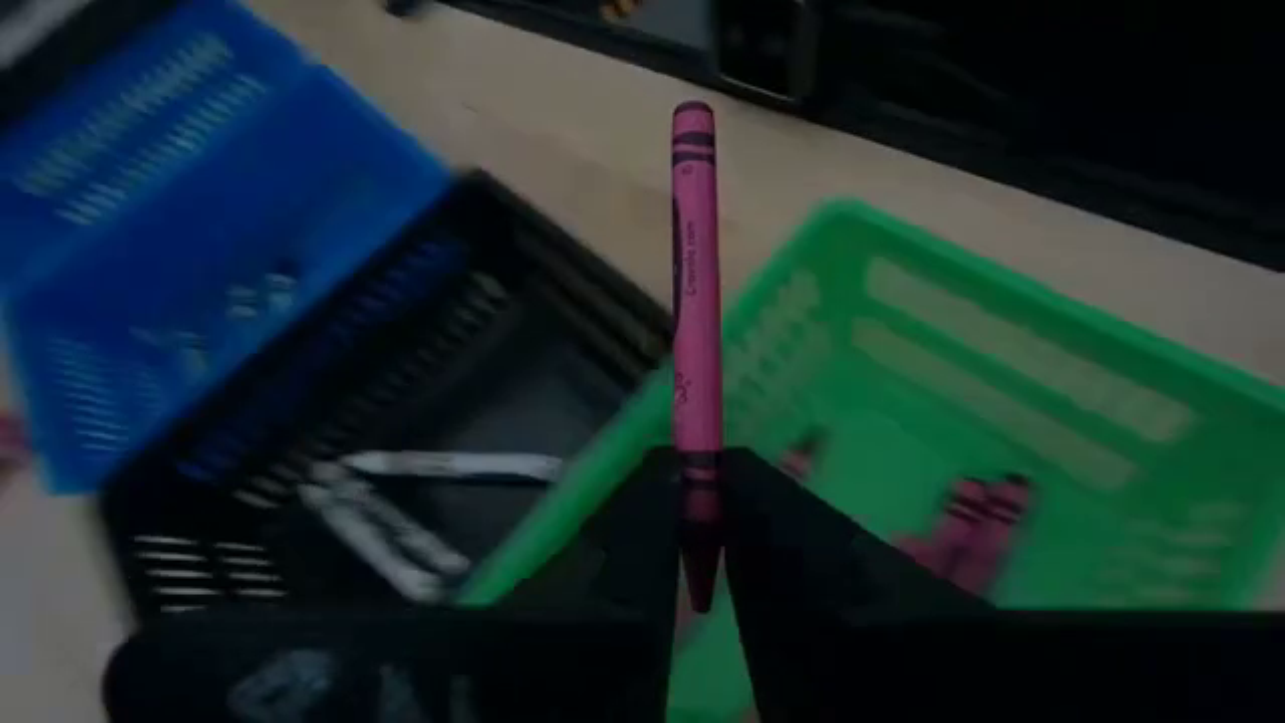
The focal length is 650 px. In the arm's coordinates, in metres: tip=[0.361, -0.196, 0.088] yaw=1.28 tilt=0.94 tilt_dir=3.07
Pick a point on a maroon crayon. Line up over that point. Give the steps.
Maroon crayon: pixel (691, 352)
Going straight down, the gripper lands at: (706, 480)
Error right in the picture: about 0.003 m
Error up in the picture: about 0.014 m
Picture right, in the arm's axes = (cos(yaw), sin(yaw)) = (cos(1.28), sin(1.28)) = (0.287, 0.958)
Picture up, in the arm's axes = (-sin(yaw), cos(yaw)) = (-0.958, 0.287)
Move = error right * picture right + error up * picture up = 0.003 * (0.287, 0.958) + 0.014 * (-0.958, 0.287) = (-0.013, 0.007) m
Target = tip + move = (0.361, -0.196) + (-0.013, 0.007) = (0.348, -0.189) m
Length of the move = sqrt((-0.013)^2 + 0.007^2) = 0.015 m
Already lined up (within 0.02 m)? 0.015 < 0.02, so yes
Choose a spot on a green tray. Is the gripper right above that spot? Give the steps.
Green tray: pixel (1045, 434)
Going straight down, the gripper lands at: (706, 480)
Error right in the picture: about 0.077 m
Error up in the picture: about 0.033 m
Picture right, in the arm's axes = (cos(yaw), sin(yaw)) = (cos(1.28), sin(1.28)) = (0.287, 0.958)
Picture up, in the arm's axes = (-sin(yaw), cos(yaw)) = (-0.958, 0.287)
Move = error right * picture right + error up * picture up = 0.077 * (0.287, 0.958) + 0.033 * (-0.958, 0.287) = (-0.010, 0.083) m
Target = tip + move = (0.361, -0.196) + (-0.010, 0.083) = (0.351, -0.113) m
Length of the move = sqrt((-0.010)^2 + 0.083^2) = 0.084 m
Lined up (within 0.02 m)? 0.084 >= 0.02, so no
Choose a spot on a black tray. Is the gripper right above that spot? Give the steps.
Black tray: pixel (264, 511)
Going straight down, the gripper lands at: (706, 480)
Error right in the picture: about -0.170 m
Error up in the picture: about 0.036 m (measured parallel to the ground, though from here the point appears below the landing spot)
Picture right, in the arm's axes = (cos(yaw), sin(yaw)) = (cos(1.28), sin(1.28)) = (0.287, 0.958)
Picture up, in the arm's axes = (-sin(yaw), cos(yaw)) = (-0.958, 0.287)
Move = error right * picture right + error up * picture up = -0.170 * (0.287, 0.958) + 0.036 * (-0.958, 0.287) = (-0.083, -0.153) m
Target = tip + move = (0.361, -0.196) + (-0.083, -0.153) = (0.278, -0.349) m
Length of the move = sqrt((-0.083)^2 + (-0.153)^2) = 0.174 m
Lined up (within 0.02 m)? 0.174 >= 0.02, so no
